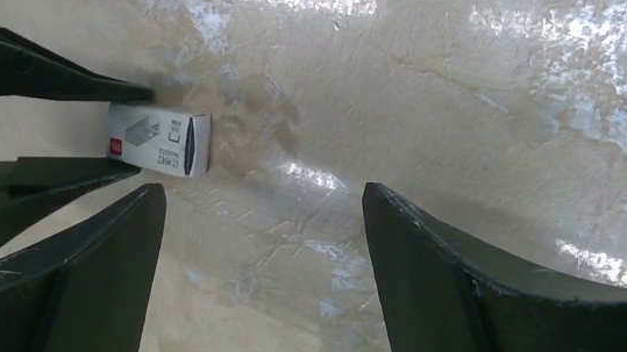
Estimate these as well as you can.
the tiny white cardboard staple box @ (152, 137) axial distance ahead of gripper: 6.1 cm
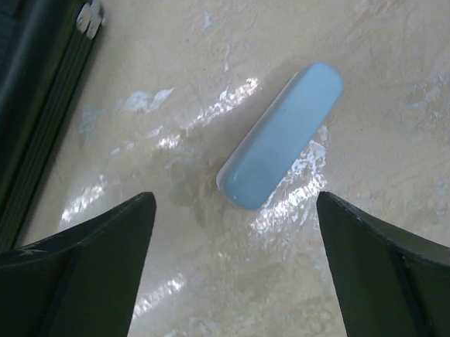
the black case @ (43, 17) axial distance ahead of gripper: 6.6 cm
